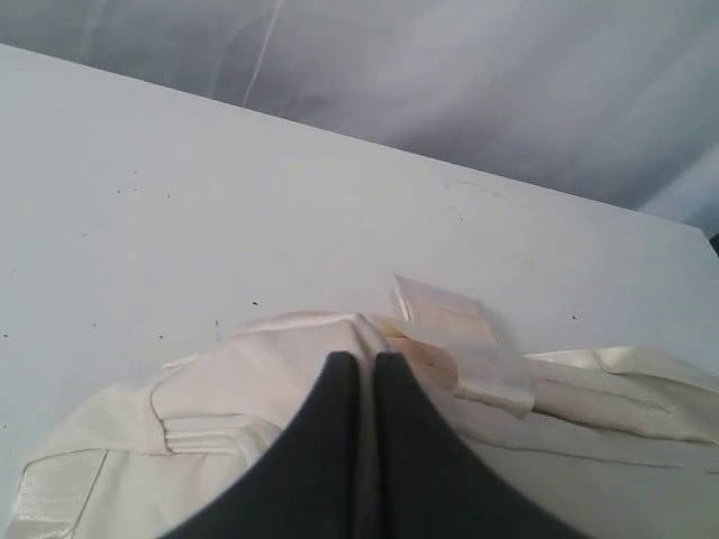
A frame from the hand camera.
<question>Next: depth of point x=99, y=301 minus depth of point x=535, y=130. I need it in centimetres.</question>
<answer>approximately -33.4 centimetres</answer>
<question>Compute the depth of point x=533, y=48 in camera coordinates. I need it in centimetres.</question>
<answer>approximately 58.7 centimetres</answer>
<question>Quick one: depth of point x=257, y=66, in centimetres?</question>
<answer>approximately 56.2 centimetres</answer>
